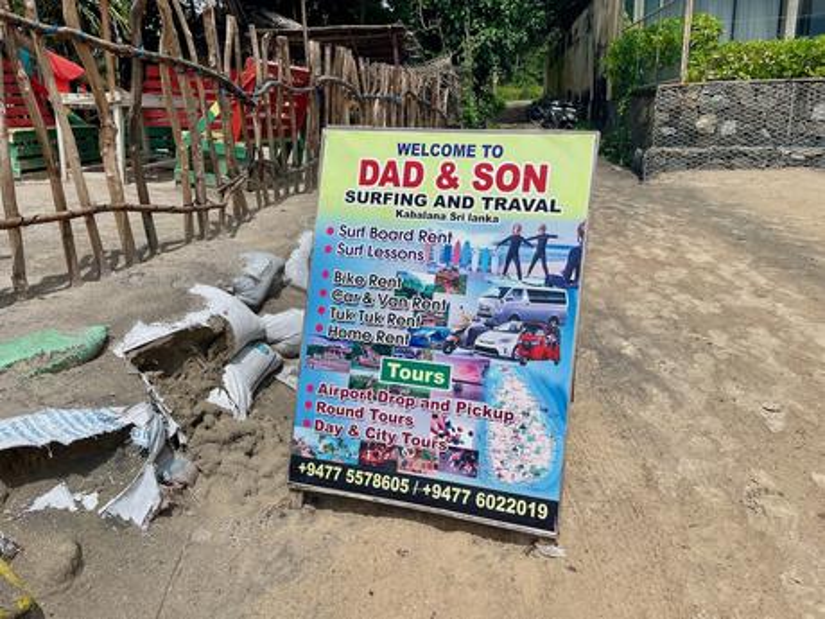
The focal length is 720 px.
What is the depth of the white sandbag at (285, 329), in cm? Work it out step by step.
Edge pixels: (289, 308), (289, 357)
Real size ≈ 26.5 cm
Apparent size = 357 − 308 = 49 px
Depth = focal length × real size ÷ apparent size = 720 × 26.5 ÷ 49 = 389.4 cm
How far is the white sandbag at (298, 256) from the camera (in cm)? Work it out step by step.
Edge pixels: (305, 230), (298, 289)
Real size ≈ 37.5 cm
Apparent size = √((305 − 298)² + (289 − 230)²) = 59 px
Depth = focal length × real size ÷ apparent size = 720 × 37.5 ÷ 59 = 457.6 cm
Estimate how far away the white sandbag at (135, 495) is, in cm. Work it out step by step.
Edge pixels: (102, 516), (153, 465)
Real size ≈ 25.9 cm
Apparent size = √((153 − 102)² + (516 − 465)²) = 72 px
Depth = focal length × real size ÷ apparent size = 720 × 25.9 ÷ 72 = 259.0 cm
